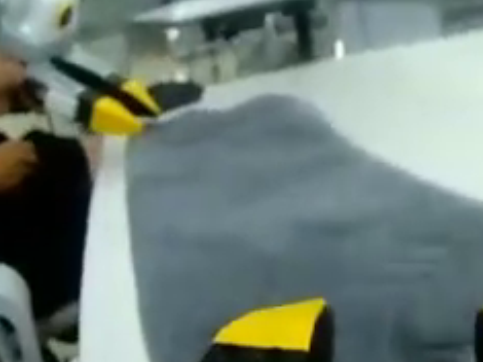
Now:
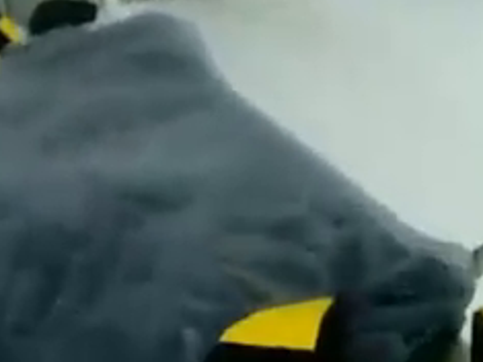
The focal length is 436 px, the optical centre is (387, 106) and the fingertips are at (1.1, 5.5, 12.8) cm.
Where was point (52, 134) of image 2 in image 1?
[214, 197]
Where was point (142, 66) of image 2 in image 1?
[282, 137]
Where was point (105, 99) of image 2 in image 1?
[256, 165]
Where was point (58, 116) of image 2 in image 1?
[216, 181]
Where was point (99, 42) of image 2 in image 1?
[233, 120]
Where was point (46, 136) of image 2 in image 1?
[209, 199]
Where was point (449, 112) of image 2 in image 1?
out of view
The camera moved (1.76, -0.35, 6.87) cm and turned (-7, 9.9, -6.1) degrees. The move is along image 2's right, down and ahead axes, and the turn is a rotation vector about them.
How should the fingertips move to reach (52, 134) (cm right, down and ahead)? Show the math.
Same point in image 1: (214, 197)
Lens distortion: too large to triangulate
Estimated depth ≈ 16.1 cm
Right of the camera ≈ -15.9 cm
Down from the camera ≈ 1.4 cm
Offset = (right, down, depth) - fingertips = (-15.9, 1.4, 16.1) - (1.1, 5.5, 12.8) = (-17.0, -4.1, 3.3) cm
Is that point where the fingertips would close? no
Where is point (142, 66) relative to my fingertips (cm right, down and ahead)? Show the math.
Same point in image 1: (282, 137)
Lens distortion: too large to triangulate
Estimated depth ≈ 23.3 cm
Right of the camera ≈ -14.8 cm
Down from the camera ≈ -2.4 cm
Offset = (right, down, depth) - fingertips = (-14.8, -2.4, 23.3) - (1.1, 5.5, 12.8) = (-15.9, -7.9, 10.5) cm
Is that point where the fingertips would close? no
